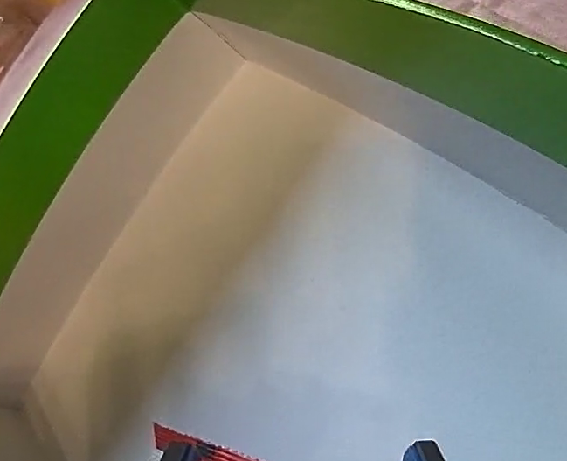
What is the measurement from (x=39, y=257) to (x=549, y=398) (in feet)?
0.630

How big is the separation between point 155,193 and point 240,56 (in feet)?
0.225

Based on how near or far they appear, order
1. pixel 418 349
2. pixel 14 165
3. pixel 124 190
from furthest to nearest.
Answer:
pixel 124 190 > pixel 14 165 > pixel 418 349

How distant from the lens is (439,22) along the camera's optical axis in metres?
0.085

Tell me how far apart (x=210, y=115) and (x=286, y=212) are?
67 millimetres

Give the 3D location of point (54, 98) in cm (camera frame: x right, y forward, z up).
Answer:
(-8.4, 18.4, 5.1)

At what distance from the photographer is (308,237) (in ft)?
0.578

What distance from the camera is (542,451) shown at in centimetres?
11.1

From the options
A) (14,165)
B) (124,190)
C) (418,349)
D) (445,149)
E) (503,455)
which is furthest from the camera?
(124,190)

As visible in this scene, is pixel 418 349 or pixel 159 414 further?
pixel 159 414

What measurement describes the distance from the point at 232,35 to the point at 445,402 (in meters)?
0.149

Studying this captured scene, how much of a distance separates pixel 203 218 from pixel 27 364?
109 millimetres

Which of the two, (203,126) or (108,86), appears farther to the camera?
(203,126)

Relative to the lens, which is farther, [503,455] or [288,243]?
[288,243]

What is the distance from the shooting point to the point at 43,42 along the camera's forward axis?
0.401 metres

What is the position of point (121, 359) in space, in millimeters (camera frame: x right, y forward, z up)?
(-64, 200, -49)

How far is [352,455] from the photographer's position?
137mm

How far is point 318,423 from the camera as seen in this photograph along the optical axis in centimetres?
14.6

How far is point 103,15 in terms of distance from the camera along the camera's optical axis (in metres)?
0.180

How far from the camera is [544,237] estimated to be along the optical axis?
13.4cm

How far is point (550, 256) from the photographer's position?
0.131m

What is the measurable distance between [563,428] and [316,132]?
13.0 centimetres

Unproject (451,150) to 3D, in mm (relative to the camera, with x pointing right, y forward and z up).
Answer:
(51, 158, 26)
